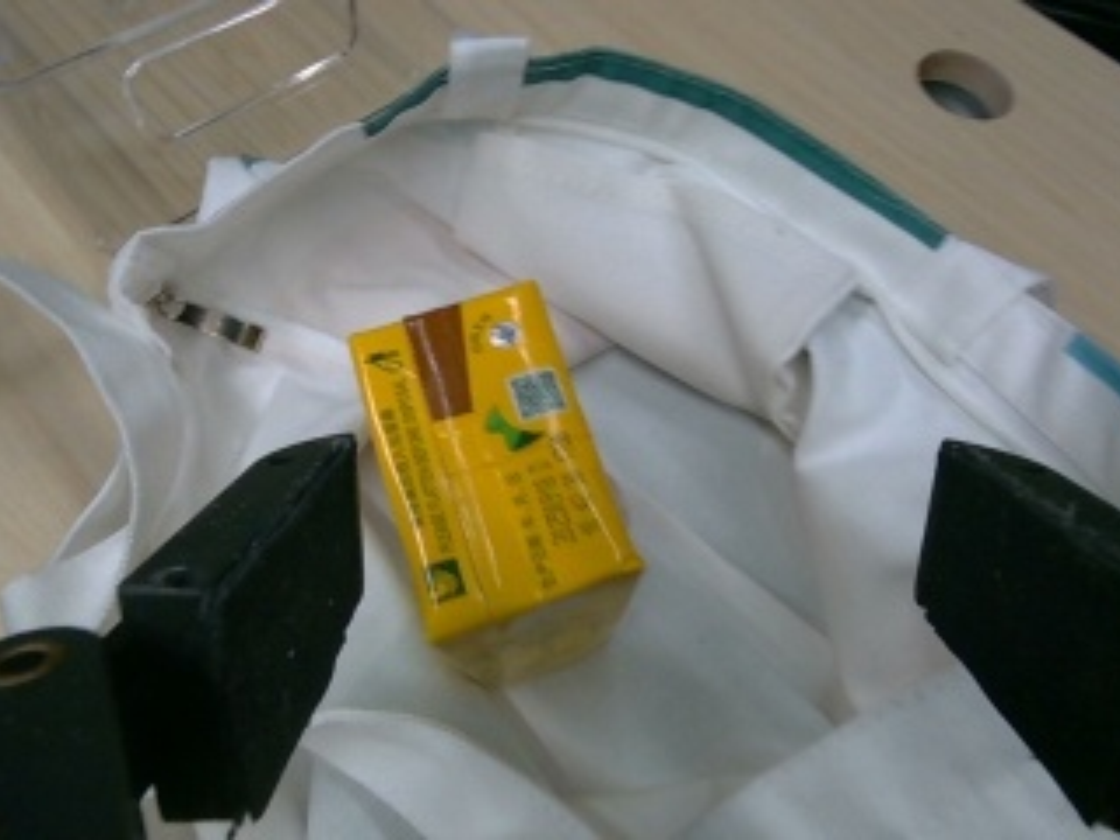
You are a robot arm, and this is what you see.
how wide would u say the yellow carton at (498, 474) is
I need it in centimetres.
I'd put it at 3.8 cm.
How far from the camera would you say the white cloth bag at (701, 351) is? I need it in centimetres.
About 25.1 cm from the camera.
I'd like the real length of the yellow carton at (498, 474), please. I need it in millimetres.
My estimate is 61 mm.
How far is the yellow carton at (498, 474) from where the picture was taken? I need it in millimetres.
139 mm.
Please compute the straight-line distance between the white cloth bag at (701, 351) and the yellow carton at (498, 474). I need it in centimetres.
Looks like 13.0 cm.
